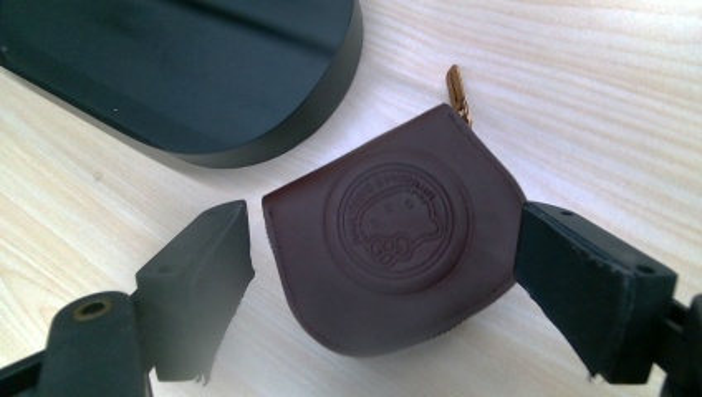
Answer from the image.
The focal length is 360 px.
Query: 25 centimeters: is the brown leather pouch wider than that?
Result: no
